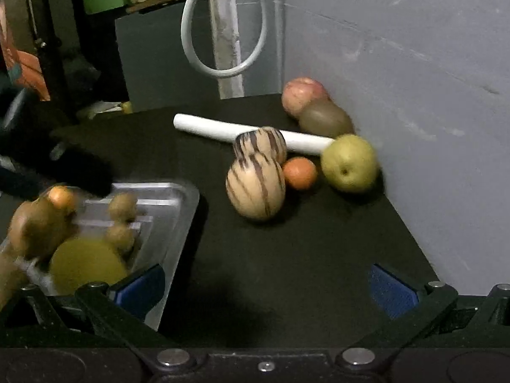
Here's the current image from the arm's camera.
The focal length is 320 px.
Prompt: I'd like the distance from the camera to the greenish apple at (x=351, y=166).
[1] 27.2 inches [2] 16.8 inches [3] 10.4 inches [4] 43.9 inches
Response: [3] 10.4 inches

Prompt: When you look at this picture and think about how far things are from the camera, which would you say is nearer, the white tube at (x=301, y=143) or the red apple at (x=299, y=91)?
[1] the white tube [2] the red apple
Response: [1] the white tube

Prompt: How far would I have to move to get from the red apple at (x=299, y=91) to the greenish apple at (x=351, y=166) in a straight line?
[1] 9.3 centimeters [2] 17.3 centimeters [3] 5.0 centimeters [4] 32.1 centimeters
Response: [2] 17.3 centimeters

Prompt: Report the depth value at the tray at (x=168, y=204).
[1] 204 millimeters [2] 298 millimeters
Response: [2] 298 millimeters

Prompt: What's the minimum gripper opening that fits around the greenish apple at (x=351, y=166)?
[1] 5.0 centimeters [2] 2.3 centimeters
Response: [1] 5.0 centimeters

